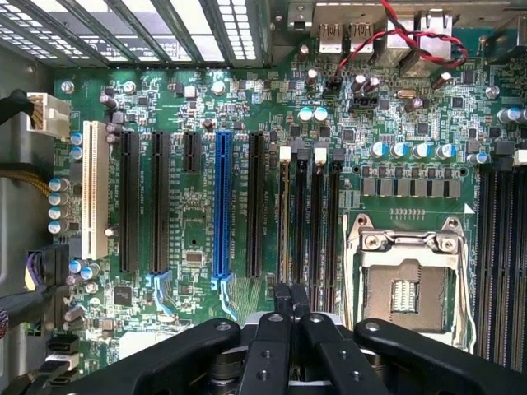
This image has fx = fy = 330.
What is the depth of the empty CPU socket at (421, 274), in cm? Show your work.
Physical size: about 6.0 cm
Edge pixels: (361, 271), (456, 276)
Apparent size = sqrt((456 - 361)^2 + (276 - 271)^2) = 95 px
Distance from the camera = focal length * physical size / apparent size = 330 * 6.0 / 95 = 20.8 cm
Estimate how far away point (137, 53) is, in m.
0.193
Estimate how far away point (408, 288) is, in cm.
20.1
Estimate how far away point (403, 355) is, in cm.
9.1
